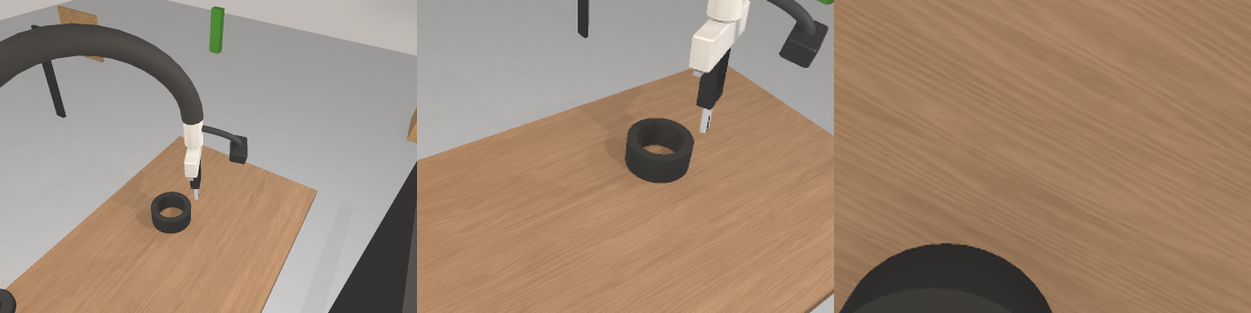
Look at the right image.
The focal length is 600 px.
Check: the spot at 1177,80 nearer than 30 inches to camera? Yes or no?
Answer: yes
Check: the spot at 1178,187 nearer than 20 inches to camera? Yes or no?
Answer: yes
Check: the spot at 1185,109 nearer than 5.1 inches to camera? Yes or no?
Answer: no
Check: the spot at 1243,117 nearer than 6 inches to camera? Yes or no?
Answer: no
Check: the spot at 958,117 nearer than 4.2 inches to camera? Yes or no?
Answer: no
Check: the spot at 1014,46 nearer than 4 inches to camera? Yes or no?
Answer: no
